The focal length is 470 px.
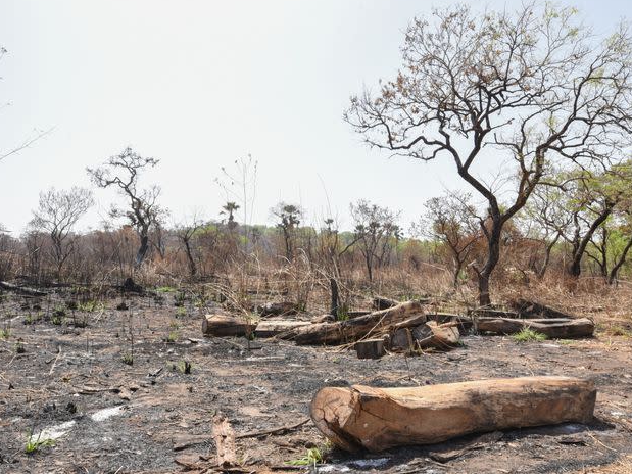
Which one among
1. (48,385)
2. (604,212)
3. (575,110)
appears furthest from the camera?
(604,212)

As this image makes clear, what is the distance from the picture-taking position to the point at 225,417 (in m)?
3.35

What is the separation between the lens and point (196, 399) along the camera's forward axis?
3.92m

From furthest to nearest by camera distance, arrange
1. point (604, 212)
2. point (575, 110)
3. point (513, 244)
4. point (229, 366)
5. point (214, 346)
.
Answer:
point (513, 244) > point (604, 212) > point (575, 110) > point (214, 346) > point (229, 366)

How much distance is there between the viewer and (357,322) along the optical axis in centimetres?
655

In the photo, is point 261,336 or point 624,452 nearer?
point 624,452

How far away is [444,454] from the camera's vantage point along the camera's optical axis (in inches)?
101

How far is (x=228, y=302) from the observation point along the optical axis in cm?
812

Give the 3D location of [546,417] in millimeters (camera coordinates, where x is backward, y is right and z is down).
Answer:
(-2970, 1495, 1168)

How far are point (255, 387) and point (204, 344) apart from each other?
93.6 inches

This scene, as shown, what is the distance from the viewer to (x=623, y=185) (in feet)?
49.6

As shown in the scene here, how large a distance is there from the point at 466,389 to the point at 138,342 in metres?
4.95

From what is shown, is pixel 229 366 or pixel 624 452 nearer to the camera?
pixel 624 452

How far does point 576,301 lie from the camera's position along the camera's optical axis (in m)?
10.9

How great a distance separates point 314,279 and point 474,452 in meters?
5.08

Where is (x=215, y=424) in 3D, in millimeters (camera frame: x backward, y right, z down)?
(-3213, -680, 1281)

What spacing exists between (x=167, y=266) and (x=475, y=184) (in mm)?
12613

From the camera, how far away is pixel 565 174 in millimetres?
16824

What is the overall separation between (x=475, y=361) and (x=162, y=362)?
365cm

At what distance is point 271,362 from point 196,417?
2150 mm

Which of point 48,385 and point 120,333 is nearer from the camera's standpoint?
point 48,385

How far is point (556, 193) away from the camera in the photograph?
20.0 meters

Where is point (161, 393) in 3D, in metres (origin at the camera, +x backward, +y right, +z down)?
(-4.09, -1.33, 1.36)
